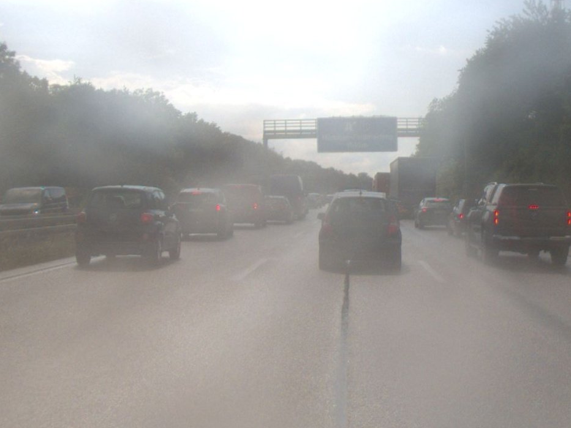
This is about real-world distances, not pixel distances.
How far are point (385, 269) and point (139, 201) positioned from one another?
5238mm

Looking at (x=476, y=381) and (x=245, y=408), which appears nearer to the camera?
(x=245, y=408)

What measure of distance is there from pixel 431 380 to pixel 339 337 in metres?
2.87

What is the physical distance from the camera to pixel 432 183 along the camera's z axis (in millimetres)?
65226

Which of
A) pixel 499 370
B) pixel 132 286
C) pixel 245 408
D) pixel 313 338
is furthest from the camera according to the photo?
pixel 132 286

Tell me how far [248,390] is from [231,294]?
25.1 feet

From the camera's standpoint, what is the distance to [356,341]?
10408 millimetres

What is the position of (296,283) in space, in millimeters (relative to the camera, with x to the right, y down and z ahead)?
(189, 1168, 17413)

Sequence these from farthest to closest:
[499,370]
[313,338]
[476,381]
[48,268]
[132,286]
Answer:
1. [48,268]
2. [132,286]
3. [313,338]
4. [499,370]
5. [476,381]

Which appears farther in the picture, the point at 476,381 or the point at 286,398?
the point at 476,381

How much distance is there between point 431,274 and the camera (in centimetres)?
1951

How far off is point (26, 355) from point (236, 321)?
10.6ft

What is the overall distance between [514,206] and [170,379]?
46.5 feet

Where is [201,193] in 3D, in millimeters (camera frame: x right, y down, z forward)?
(-2807, -667, 33610)

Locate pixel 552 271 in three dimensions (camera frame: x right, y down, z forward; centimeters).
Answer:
(565, 117, 2061)

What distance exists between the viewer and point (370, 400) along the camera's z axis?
7283 mm

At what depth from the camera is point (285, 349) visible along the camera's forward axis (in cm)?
972

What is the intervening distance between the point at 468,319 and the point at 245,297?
3963mm

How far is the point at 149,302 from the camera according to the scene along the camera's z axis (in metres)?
14.3

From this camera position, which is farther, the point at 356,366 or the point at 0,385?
the point at 356,366

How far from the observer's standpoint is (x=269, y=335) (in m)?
10.9

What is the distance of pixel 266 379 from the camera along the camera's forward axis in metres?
8.33

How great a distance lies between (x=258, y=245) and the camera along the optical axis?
1179 inches
